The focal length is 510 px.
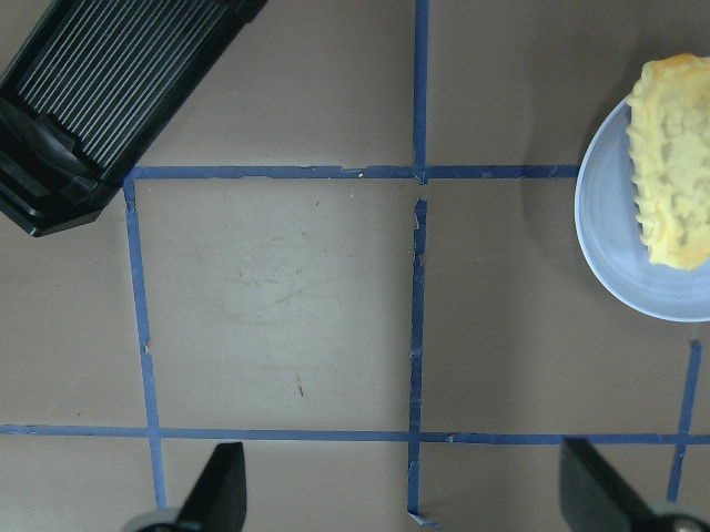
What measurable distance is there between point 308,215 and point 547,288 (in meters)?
0.209

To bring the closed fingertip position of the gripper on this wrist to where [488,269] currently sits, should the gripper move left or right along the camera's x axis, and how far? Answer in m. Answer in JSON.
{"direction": "right", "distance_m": 0.097}

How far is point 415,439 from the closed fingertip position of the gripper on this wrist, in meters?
0.327

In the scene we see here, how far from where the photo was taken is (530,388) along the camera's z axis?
454 mm

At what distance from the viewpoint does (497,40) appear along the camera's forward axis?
38.6 centimetres

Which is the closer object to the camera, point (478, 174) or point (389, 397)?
point (478, 174)

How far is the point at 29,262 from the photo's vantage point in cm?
43.9

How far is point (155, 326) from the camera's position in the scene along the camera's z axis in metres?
0.451

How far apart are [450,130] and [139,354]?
330 millimetres

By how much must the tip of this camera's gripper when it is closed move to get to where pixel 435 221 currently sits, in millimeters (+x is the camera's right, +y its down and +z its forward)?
(51, -96, 261)

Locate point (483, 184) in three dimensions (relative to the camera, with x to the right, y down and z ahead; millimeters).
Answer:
(100, -67, 413)

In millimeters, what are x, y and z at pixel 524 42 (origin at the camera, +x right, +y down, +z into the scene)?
(125, -170, 386)

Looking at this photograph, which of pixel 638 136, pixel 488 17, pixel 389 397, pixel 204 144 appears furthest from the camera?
pixel 389 397

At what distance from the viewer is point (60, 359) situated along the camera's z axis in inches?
18.15

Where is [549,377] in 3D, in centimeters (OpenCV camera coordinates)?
(16.8, 9.6, 45.1)

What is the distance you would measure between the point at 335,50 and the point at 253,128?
8.7 cm

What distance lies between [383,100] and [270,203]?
12.2cm

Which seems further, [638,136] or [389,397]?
[389,397]

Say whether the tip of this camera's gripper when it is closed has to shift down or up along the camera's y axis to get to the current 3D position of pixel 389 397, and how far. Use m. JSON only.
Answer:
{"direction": "down", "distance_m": 0.058}

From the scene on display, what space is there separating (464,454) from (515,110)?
0.304 meters

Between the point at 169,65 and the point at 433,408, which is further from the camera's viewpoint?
the point at 433,408

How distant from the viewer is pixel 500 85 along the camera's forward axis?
39.4cm

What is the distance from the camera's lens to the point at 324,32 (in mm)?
389

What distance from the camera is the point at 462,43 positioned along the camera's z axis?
38.8 cm

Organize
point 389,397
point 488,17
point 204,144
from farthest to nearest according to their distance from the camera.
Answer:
point 389,397
point 204,144
point 488,17

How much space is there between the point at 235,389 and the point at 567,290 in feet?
0.988

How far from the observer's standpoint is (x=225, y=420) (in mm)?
471
